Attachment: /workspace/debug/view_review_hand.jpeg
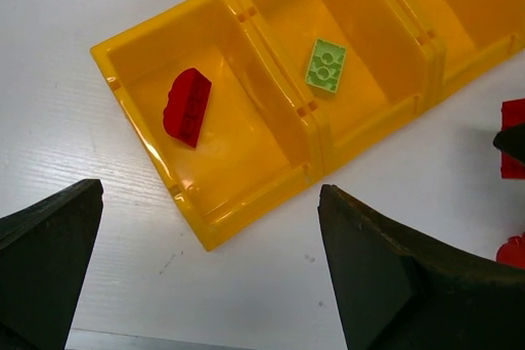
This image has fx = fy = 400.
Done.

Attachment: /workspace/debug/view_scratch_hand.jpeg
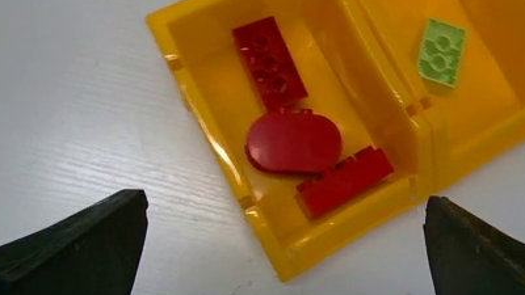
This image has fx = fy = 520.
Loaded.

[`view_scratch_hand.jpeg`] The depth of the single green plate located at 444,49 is 15 in.
